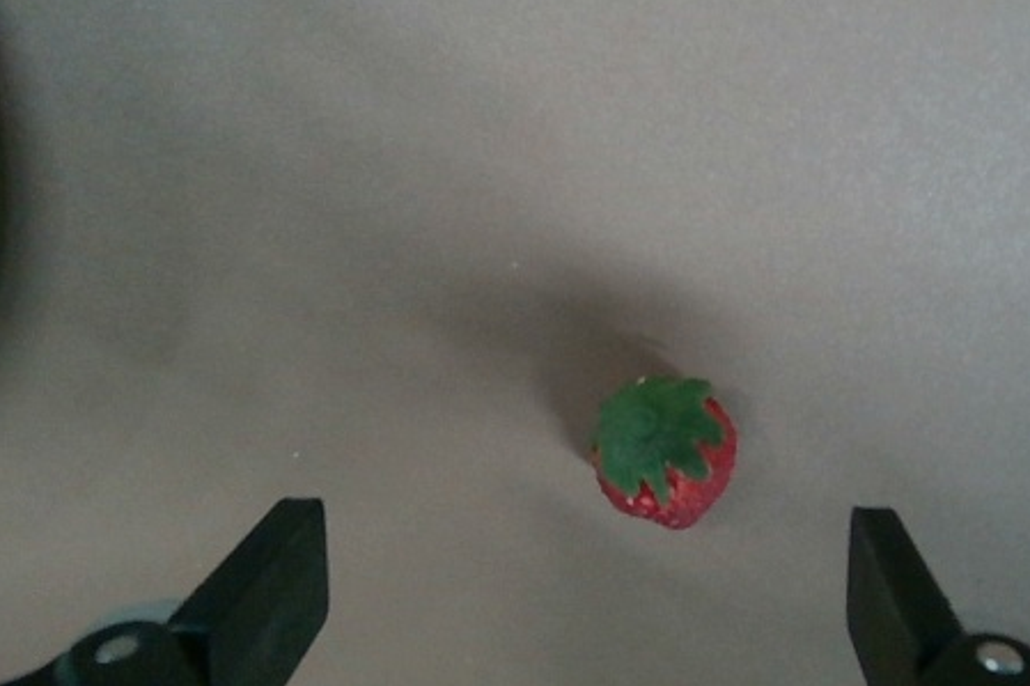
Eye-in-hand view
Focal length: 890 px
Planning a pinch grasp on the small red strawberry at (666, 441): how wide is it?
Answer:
1.1in
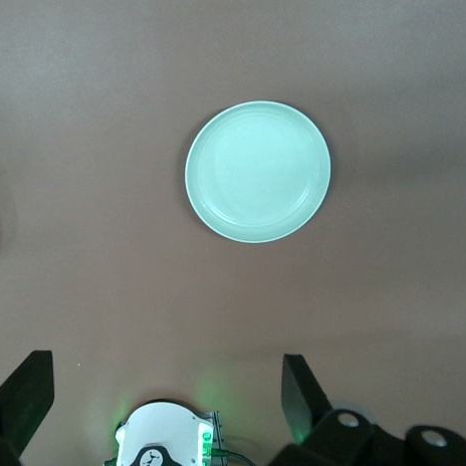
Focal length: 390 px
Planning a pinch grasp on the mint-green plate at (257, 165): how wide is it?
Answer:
7.7in
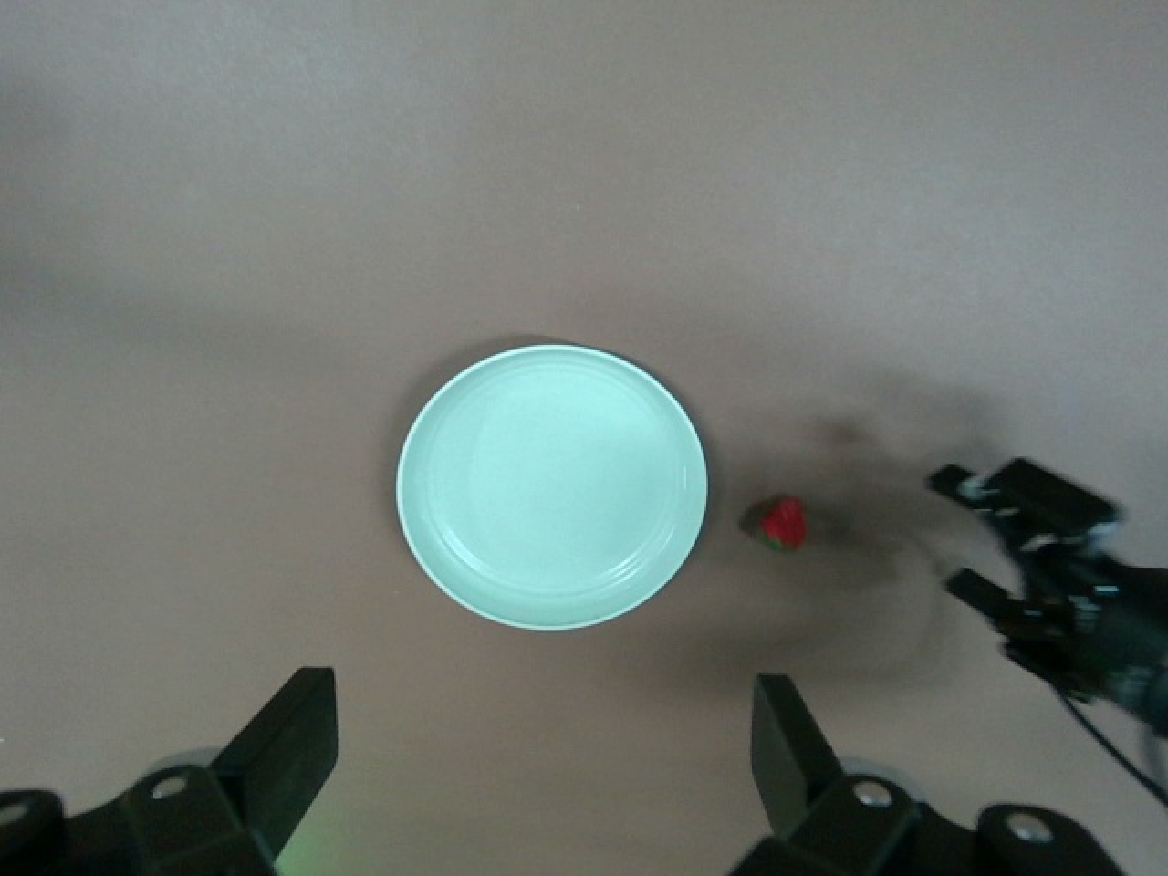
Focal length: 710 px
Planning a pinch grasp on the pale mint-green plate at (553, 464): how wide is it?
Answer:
7.8in
